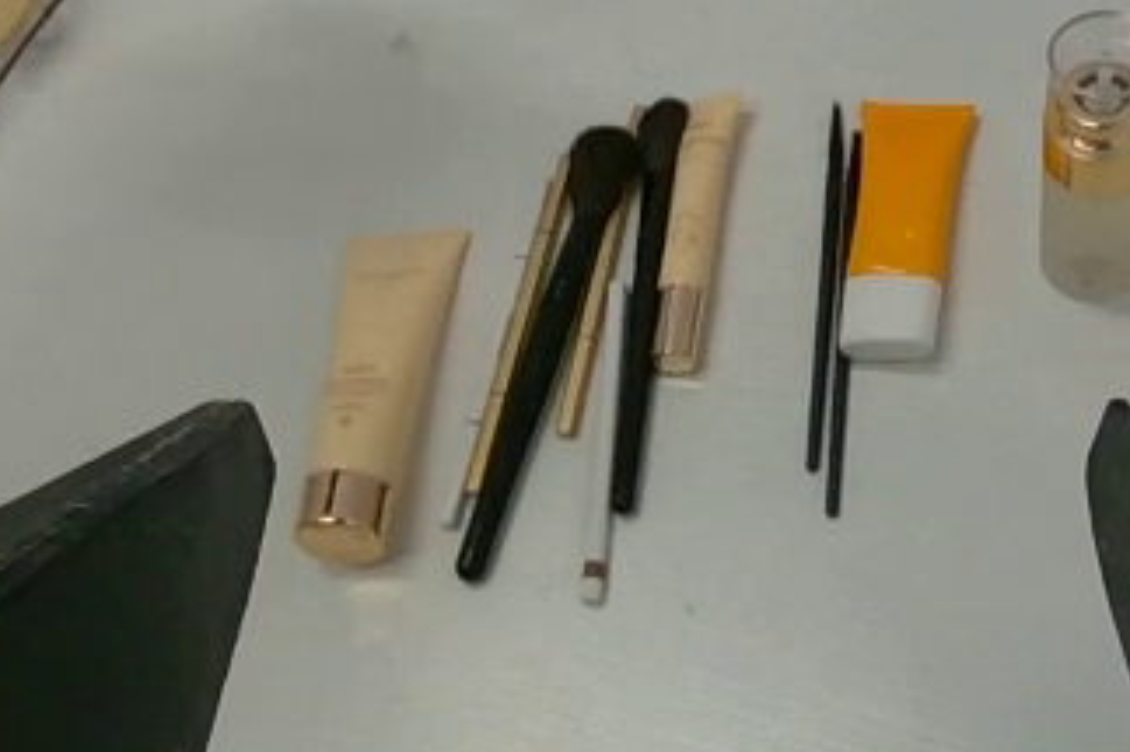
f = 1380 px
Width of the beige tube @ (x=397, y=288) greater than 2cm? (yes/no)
yes

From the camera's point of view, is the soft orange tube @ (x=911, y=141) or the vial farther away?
soft orange tube

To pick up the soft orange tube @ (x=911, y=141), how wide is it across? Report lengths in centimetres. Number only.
3.4

